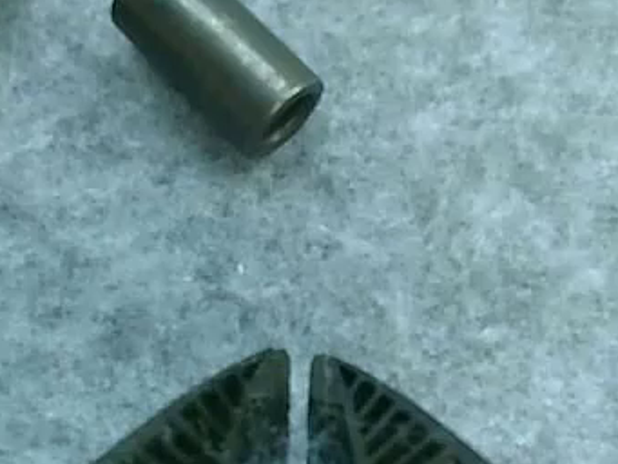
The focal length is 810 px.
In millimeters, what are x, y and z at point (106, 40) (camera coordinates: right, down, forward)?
(-36, -34, 148)

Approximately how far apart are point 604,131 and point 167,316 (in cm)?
8.2

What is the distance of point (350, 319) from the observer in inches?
5.45

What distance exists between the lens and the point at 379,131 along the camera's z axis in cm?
14.2

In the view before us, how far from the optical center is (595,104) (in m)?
0.140

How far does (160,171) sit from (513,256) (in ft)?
0.207

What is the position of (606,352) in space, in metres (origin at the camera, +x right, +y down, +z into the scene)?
(0.050, 0.020, 0.135)

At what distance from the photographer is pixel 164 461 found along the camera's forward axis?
3.99 inches

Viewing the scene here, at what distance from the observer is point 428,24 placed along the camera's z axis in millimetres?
144

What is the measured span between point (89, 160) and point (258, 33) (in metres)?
0.038

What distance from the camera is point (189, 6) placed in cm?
13.3

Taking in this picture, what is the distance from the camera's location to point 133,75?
0.147 m

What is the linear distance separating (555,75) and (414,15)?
0.089 ft

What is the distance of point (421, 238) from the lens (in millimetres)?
139

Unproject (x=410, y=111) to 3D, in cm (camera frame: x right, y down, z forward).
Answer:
(1.8, -2.1, 14.2)

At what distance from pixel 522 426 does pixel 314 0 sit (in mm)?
82

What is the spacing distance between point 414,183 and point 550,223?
0.024 metres

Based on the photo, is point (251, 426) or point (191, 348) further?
point (191, 348)

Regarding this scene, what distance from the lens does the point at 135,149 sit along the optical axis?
0.476ft
